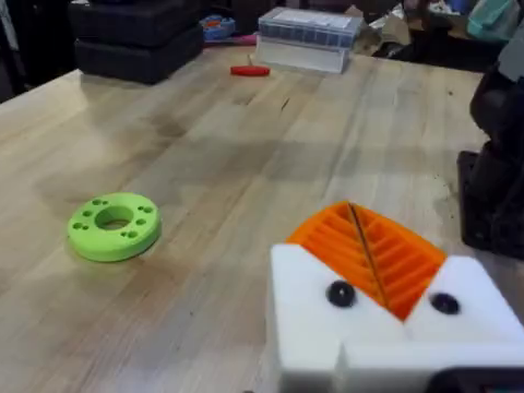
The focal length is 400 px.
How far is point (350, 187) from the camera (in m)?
0.496
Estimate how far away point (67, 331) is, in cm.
32.0
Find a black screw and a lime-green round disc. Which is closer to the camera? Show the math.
Black screw: at (344, 299), depth ≈ 10.8 cm
Lime-green round disc: at (114, 229), depth ≈ 41.1 cm
Compare the depths: 10.8 < 41.1
Closer to the camera: black screw
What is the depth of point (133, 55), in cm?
69.5
